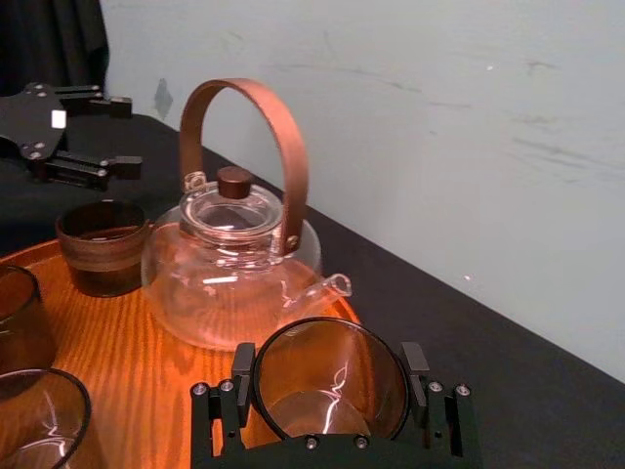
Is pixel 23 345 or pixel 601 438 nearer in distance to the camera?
pixel 23 345

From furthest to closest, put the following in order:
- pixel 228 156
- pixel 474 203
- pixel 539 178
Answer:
pixel 228 156
pixel 474 203
pixel 539 178

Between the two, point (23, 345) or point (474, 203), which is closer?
point (23, 345)

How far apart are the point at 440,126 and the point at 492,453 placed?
11.04 inches

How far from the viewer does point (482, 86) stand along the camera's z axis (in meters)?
0.338

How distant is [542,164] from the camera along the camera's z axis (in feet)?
1.058

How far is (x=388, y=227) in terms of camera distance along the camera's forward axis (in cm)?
45.3

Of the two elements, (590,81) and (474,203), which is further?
(474,203)

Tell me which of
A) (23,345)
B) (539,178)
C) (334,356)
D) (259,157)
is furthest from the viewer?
(259,157)

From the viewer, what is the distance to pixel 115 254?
0.302 metres

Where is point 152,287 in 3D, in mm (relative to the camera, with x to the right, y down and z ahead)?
(-117, 34, 277)

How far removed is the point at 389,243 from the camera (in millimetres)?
459

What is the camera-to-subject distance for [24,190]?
465 mm

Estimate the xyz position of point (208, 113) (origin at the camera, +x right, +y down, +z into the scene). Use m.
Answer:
(-0.179, -0.213, 0.645)

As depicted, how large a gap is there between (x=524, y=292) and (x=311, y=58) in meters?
0.352

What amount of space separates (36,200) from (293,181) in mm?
381

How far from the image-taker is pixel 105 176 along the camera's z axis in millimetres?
285

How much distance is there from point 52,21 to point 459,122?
85.5 centimetres

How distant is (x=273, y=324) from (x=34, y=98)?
25.8 cm

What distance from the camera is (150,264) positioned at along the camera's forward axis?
27.9cm

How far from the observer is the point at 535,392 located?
30.0cm

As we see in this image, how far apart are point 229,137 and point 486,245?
1.408 feet

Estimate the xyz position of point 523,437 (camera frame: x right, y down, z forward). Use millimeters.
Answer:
(145, 137, 265)
